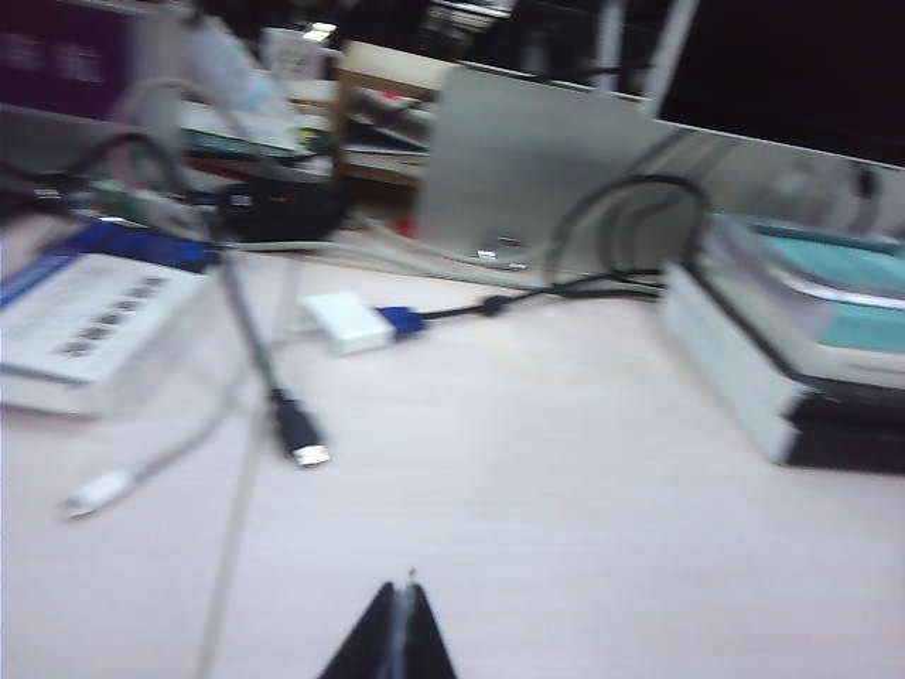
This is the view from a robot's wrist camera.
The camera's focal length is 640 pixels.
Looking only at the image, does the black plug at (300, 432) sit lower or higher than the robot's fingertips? higher
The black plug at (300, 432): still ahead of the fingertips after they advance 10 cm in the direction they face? yes
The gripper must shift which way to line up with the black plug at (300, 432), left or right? left
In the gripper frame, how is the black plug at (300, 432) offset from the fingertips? 7.7 cm left, then 12.1 cm down, then 20.1 cm forward
